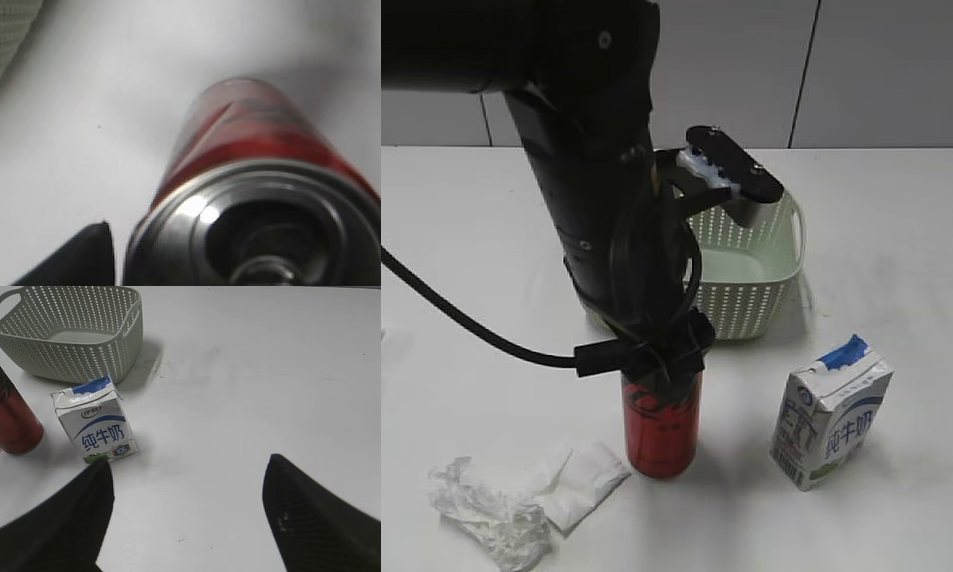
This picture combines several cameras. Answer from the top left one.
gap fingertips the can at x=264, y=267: 3cm
